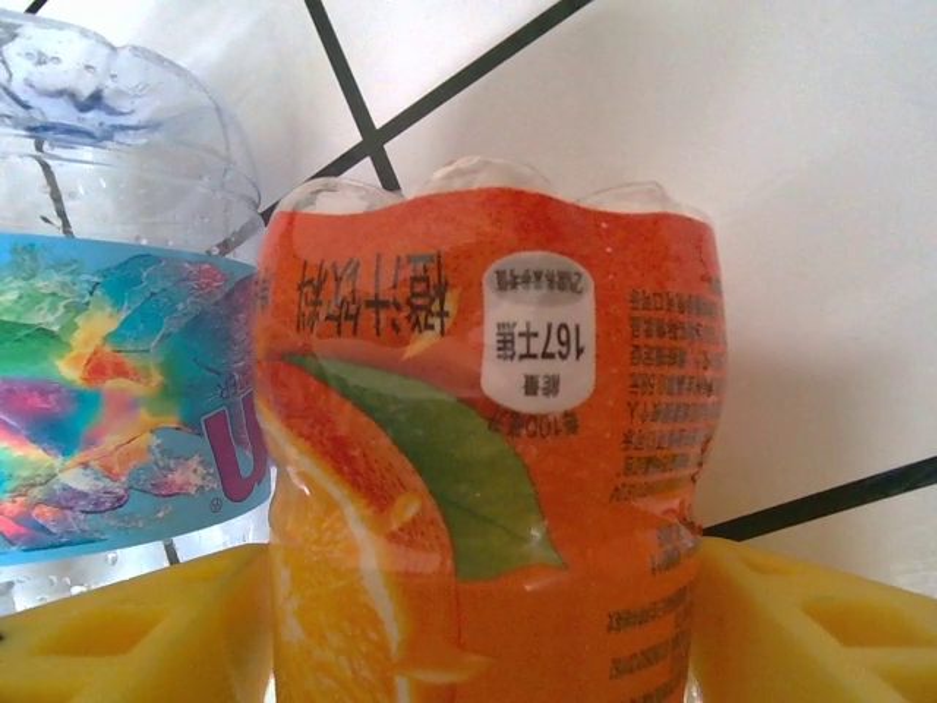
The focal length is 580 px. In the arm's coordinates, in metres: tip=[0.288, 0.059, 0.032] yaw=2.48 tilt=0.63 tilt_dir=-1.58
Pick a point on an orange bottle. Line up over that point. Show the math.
Orange bottle: pixel (483, 484)
Going straight down, the gripper lands at: (480, 571)
Error right in the image ≈ 0.015 m
Error up in the image ≈ 0.022 m
Image right, in the arm's axes = (cos(yaw), sin(yaw)) = (cos(2.48), sin(2.48)) = (-0.789, 0.614)
Image up, in the arm's axes = (-sin(yaw), cos(yaw)) = (-0.614, -0.789)
Move = error right × image right + error up × image up = 0.015 × (-0.789, 0.614) + 0.022 × (-0.614, -0.789) = (-0.025, -0.008) m
Target = tip + move = (0.288, 0.059) + (-0.025, -0.008) = (0.263, 0.051) m
Distance to move = √((-0.025)² + (-0.008)²) = 0.026 m
Lined up to begin with (within 0.02 m)? 0.026 ≥ 0.02, so no
